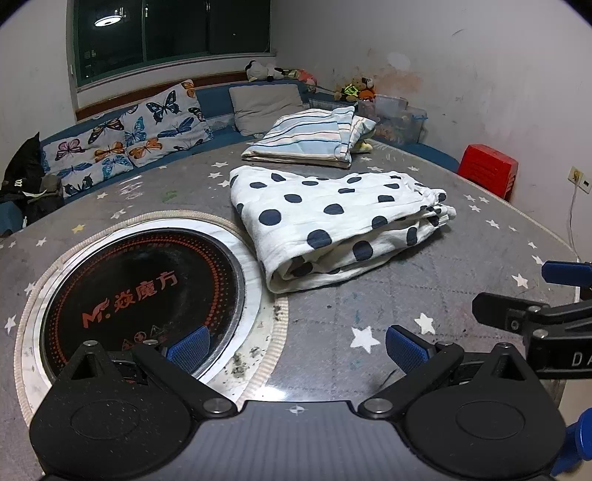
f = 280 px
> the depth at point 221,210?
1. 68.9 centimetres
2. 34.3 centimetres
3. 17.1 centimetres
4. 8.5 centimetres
2
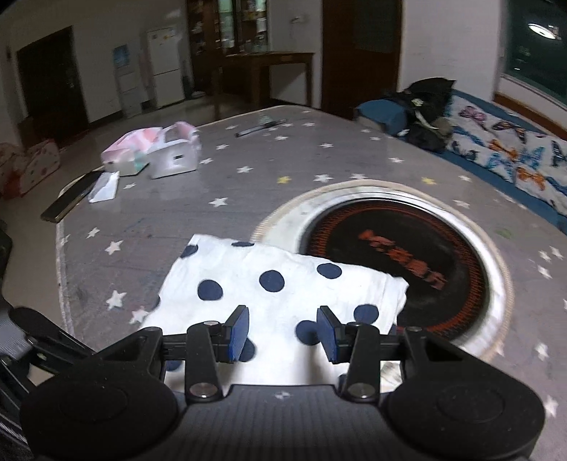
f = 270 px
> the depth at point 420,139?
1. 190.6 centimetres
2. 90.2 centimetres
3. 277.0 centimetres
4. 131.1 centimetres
4
